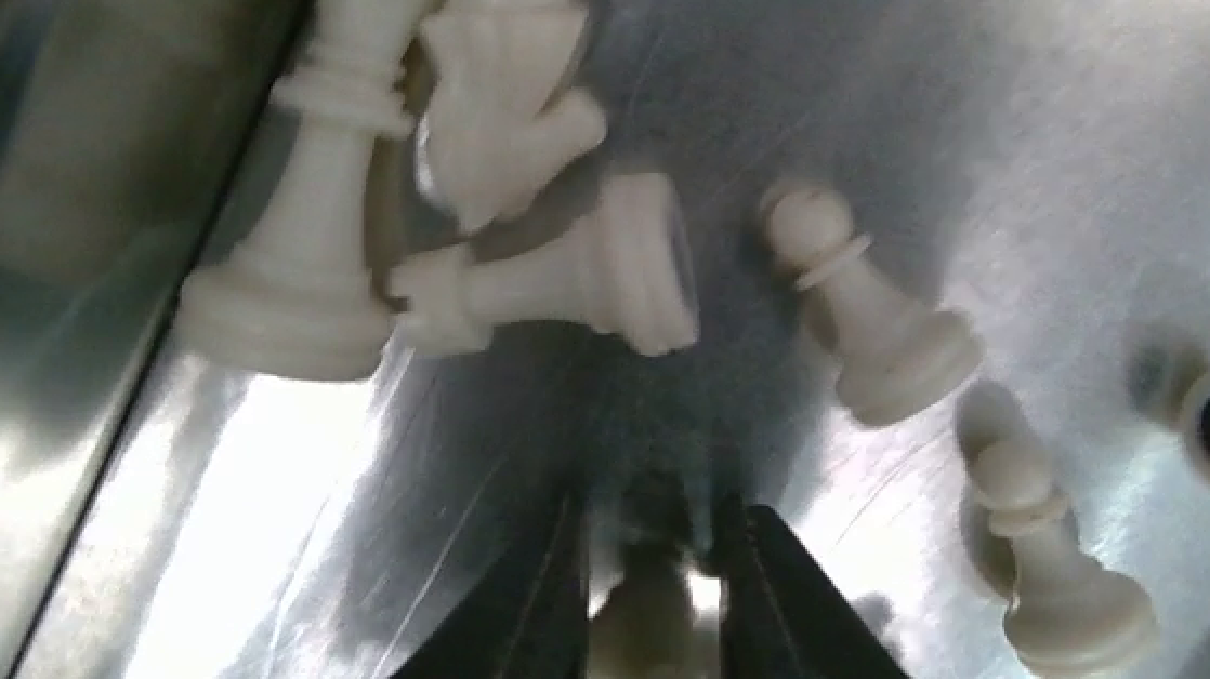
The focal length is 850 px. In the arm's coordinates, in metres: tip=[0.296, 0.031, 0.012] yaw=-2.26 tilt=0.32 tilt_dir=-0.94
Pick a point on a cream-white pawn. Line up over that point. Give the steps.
Cream-white pawn: at (905, 353)
Where the gripper would land: (655, 537)
Error right in the picture ≈ 0.026 m
Error up in the picture ≈ 0.023 m
Picture right, in the arm's axes = (cos(yaw), sin(yaw)) = (cos(-2.26), sin(-2.26)) = (-0.636, -0.772)
Picture up, in the arm's axes = (-sin(yaw), cos(yaw)) = (0.772, -0.636)
Move = error right * picture right + error up * picture up = 0.026 * (-0.636, -0.772) + 0.023 * (0.772, -0.636) = (0.001, -0.035) m
New position = tip + move = (0.296, 0.031) + (0.001, -0.035) = (0.297, -0.004) m
Length of the move = sqrt(0.001^2 + (-0.035)^2) = 0.035 m
Lined up before the move (within 0.02 m)? 0.035 >= 0.02, so no
